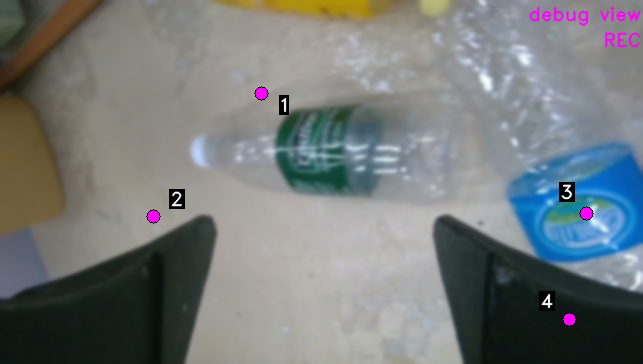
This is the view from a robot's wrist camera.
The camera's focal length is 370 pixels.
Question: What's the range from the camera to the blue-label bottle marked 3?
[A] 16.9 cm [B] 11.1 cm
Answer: A

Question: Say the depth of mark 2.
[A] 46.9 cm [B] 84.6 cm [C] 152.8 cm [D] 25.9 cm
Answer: A

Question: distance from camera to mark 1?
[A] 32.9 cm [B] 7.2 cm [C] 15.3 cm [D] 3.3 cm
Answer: A

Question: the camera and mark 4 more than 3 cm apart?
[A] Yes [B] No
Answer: A

